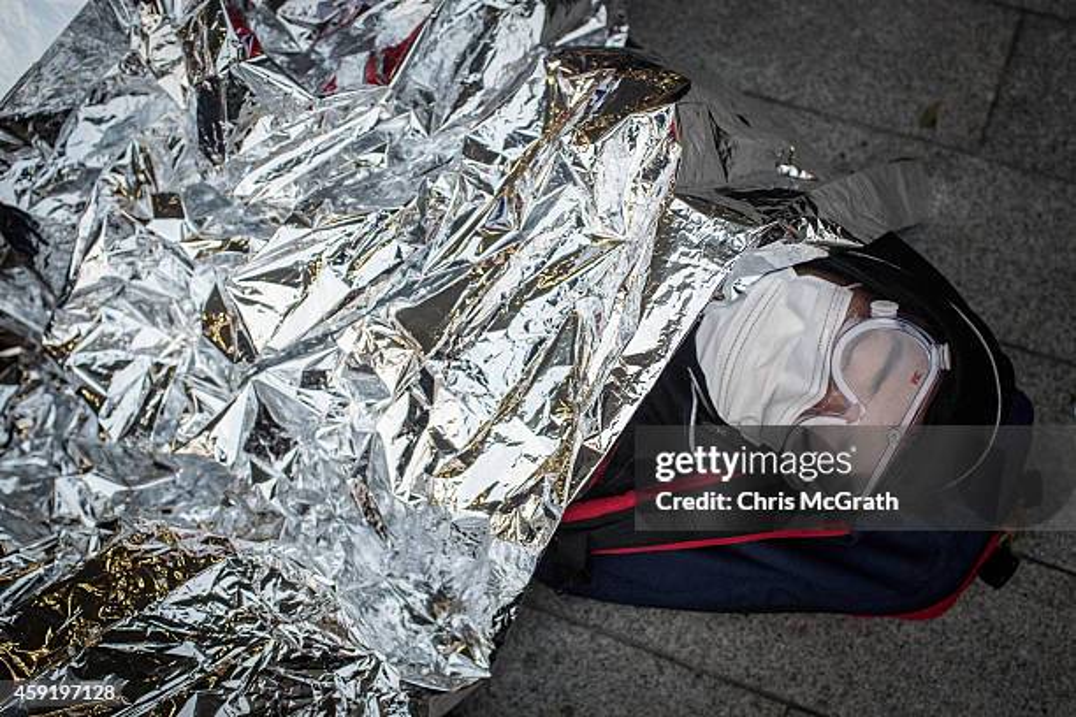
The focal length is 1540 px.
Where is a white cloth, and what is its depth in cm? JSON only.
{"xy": [770, 348], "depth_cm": 117.1}
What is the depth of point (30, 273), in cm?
116.4
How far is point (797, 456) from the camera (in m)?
1.185
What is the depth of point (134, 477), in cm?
117.5
